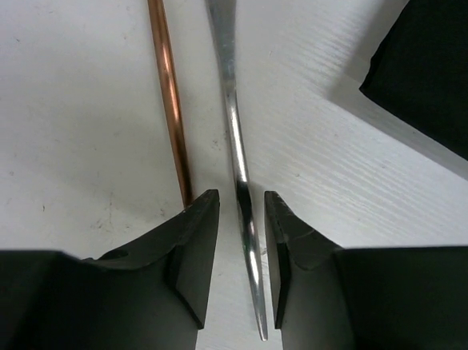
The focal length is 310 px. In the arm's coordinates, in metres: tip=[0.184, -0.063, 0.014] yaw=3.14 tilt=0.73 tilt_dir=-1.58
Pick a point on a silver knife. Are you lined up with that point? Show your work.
Silver knife: pixel (232, 102)
Where the gripper would land if lowered vertically: (246, 192)
Gap right in the image ≈ -0.006 m
Gap up in the image ≈ 0.044 m
Image right, in the arm's axes = (cos(yaw), sin(yaw)) = (cos(3.14), sin(3.14)) = (-1.000, 0.002)
Image up, in the arm's axes = (-sin(yaw), cos(yaw)) = (-0.002, -1.000)
Move = gap right × image right + gap up × image up = -0.006 × (-1.000, 0.002) + 0.044 × (-0.002, -1.000) = (0.006, -0.044) m
Target = tip + move = (0.184, -0.063) + (0.006, -0.044) = (0.190, -0.107) m
Length of the move = √(0.006² + (-0.044)²) = 0.044 m
Lined up (within 0.02 m)? 0.044 ≥ 0.02, so no
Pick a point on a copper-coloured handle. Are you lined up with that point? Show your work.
Copper-coloured handle: pixel (168, 86)
Where the gripper would land if lowered vertically: (246, 192)
Gap right in the image ≈ -0.035 m
Gap up in the image ≈ 0.052 m
Image right, in the arm's axes = (cos(yaw), sin(yaw)) = (cos(3.14), sin(3.14)) = (-1.000, 0.002)
Image up, in the arm's axes = (-sin(yaw), cos(yaw)) = (-0.002, -1.000)
Move = gap right × image right + gap up × image up = -0.035 × (-1.000, 0.002) + 0.052 × (-0.002, -1.000) = (0.035, -0.052) m
Target = tip + move = (0.184, -0.063) + (0.035, -0.052) = (0.219, -0.115) m
Length of the move = √(0.035² + (-0.052)²) = 0.063 m
Lined up (within 0.02 m)? 0.063 ≥ 0.02, so no
